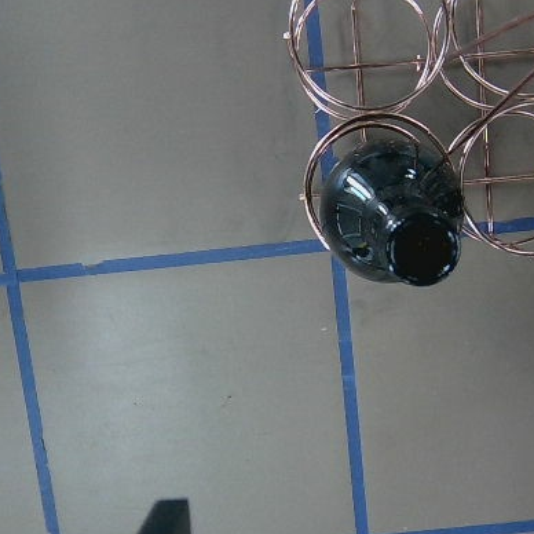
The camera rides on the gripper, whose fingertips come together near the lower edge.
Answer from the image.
Aiming the end effector at the basket located at (509,205) requires, in the camera image, a move up.
The sideways correction needed to align the end effector with the basket located at (509,205) is 11.6 centimetres to the right.
The forward distance from the fingertips along the approach axis to the basket located at (509,205) is 31.4 centimetres.
